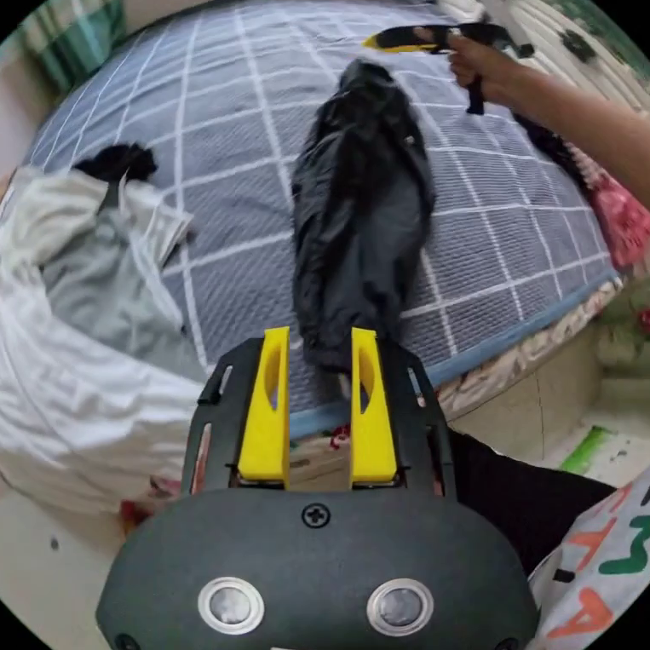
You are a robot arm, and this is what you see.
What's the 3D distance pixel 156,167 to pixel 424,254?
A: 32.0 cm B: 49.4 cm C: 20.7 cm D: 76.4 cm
B

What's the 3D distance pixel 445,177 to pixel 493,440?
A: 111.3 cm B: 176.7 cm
A

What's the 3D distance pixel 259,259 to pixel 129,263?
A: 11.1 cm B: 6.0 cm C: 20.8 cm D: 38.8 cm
C

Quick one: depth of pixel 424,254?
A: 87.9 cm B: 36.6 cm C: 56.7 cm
B

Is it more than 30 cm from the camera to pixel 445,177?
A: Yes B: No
A

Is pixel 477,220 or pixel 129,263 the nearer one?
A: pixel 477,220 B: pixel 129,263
B

